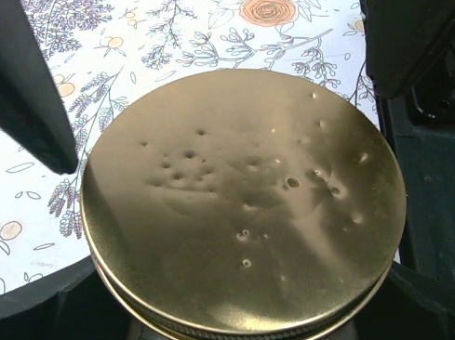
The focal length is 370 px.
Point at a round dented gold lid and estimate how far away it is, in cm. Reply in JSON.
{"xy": [244, 197], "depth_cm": 9.2}
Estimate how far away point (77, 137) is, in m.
0.17
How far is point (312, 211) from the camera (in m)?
0.09
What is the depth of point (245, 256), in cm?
8.4
